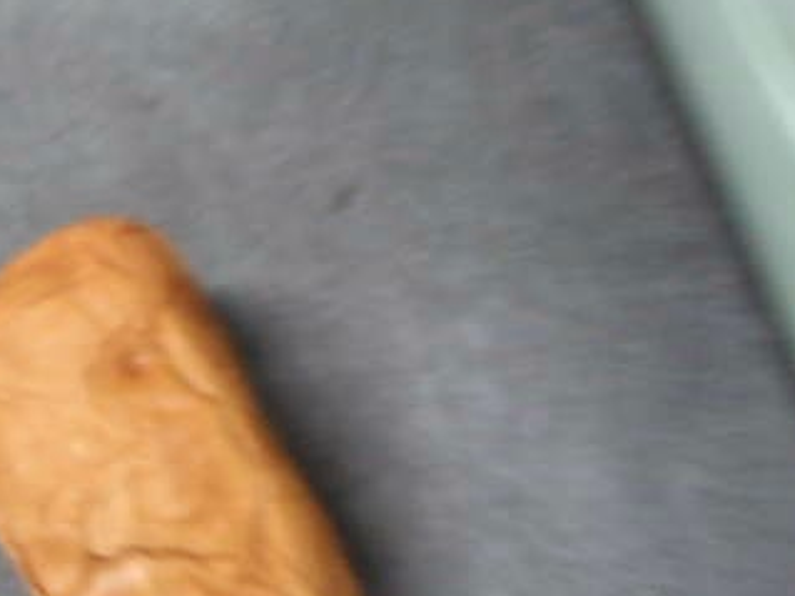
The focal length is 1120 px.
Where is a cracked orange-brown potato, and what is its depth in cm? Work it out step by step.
Pixel: (158, 497)
Edges: (21, 575), (276, 439)
Span in the image = sqrt((276 - 21)^2 + (575 - 439)^2) = 289 px
Physical span: about 4.4 cm
Distance = focal length * physical span / span in the image = 1120 * 4.4 / 289 = 17.1 cm
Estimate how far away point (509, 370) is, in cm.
22.5
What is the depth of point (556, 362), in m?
0.226
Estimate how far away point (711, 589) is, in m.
0.213
